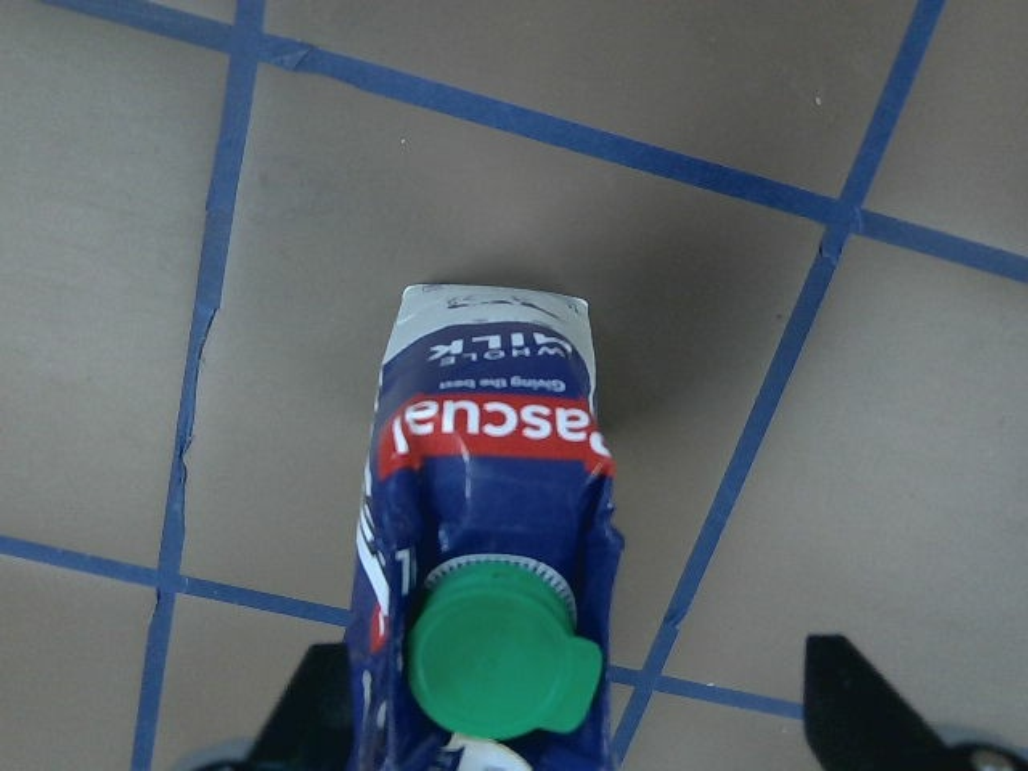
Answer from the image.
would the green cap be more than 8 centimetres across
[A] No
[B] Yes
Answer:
[A]
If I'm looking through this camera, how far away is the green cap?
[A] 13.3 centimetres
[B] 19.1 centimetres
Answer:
[A]
